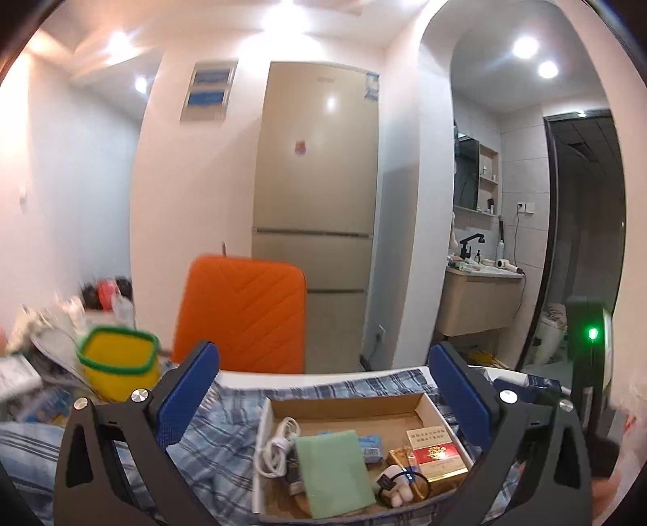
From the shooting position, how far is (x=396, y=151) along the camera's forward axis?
1.341m

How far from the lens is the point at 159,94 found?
111.0 centimetres

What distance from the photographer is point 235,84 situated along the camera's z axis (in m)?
1.213

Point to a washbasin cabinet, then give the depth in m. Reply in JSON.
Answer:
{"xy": [481, 300], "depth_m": 1.342}

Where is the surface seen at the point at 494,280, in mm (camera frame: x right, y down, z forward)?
(1114, 64, 1333)

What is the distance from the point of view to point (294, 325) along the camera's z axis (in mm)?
576

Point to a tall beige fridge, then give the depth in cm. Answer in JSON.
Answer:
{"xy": [316, 178], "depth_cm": 96.9}

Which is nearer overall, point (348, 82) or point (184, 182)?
point (348, 82)

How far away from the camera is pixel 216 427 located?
0.886 ft

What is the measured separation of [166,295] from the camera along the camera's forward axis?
4.690ft

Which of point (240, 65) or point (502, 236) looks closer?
point (240, 65)

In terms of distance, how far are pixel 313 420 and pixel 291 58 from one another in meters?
1.923

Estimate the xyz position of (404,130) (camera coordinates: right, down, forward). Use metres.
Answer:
(0.479, -0.812, 1.224)

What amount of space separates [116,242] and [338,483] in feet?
11.137

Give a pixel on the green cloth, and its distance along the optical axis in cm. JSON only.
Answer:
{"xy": [334, 469], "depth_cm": 19.1}

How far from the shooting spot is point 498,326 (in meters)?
1.454

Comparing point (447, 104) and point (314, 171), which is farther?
point (447, 104)

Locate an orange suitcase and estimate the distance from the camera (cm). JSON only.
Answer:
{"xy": [243, 316], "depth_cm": 60.1}

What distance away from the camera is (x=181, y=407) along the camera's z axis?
7.0 cm

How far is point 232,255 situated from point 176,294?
19.10 inches

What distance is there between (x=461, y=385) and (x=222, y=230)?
152.4cm
